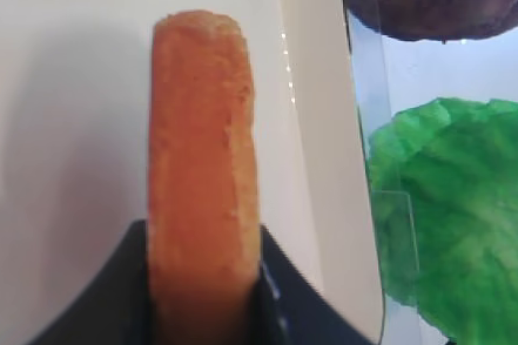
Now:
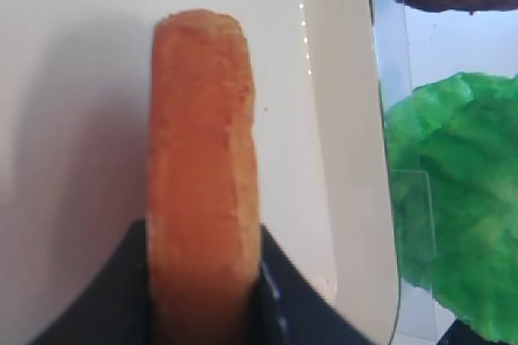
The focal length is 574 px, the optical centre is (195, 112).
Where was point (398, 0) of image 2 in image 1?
[375, 30]
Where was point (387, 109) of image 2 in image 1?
[369, 133]
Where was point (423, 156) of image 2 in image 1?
[405, 178]
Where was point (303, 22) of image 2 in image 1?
[285, 51]
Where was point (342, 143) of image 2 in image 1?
[325, 165]
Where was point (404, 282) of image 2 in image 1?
[392, 300]
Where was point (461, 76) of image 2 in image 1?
[439, 102]
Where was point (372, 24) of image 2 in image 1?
[350, 53]
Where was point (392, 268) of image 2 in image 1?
[376, 283]
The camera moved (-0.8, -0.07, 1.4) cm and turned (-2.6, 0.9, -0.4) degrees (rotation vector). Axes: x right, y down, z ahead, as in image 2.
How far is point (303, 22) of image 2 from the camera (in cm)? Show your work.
Match in image 1: (285, 51)
Lens distortion: small
With the camera's turn undone = (285, 51) rotated by (2.6, -0.9, 0.4) degrees = (277, 25)
Parallax in x = 277 − 303 = -26 px
Pixels from centre = 277 − 195 = 82 px
Depth = (focal length × move right − pixels from centre × move ahead) ÷ parallax = (574 × (-0.8) − 82 × 1.4) ÷ (-26) = (-459.2 − 114.8) ÷ (-26) = -574 ÷ (-26) = 22.1 cm
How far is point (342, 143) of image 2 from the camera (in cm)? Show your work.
Match in image 1: (325, 165)
Lens distortion: small
With the camera's turn undone = (325, 165) rotated by (2.6, -0.9, 0.4) degrees = (315, 140)
Parallax in x = 315 − 342 = -27 px
Pixels from centre = 315 − 195 = 120 px
Depth = (focal length × move right − pixels from centre × move ahead) ÷ parallax = (574 × (-0.8) − 120 × 1.4) ÷ (-27) = (-459.2 − 168) ÷ (-27) = -627.2 ÷ (-27) = 23.2 cm
